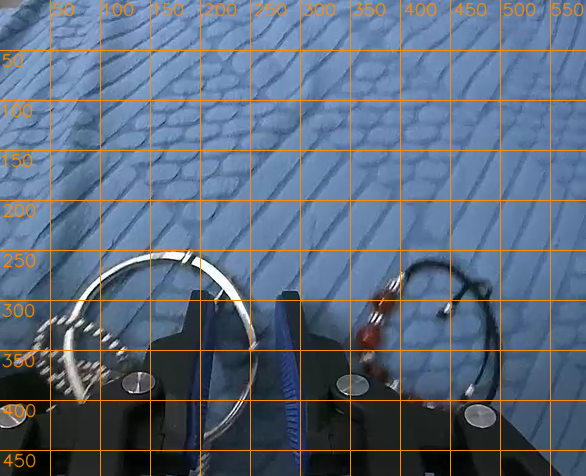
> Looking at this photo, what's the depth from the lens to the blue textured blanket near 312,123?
6 inches
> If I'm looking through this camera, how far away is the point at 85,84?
7 inches
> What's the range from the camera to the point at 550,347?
5 inches
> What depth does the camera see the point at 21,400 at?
4 inches
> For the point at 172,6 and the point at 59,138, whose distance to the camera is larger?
the point at 172,6
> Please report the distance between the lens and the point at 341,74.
7 inches
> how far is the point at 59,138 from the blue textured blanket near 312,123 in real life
4 inches
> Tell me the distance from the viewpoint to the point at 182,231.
6 inches
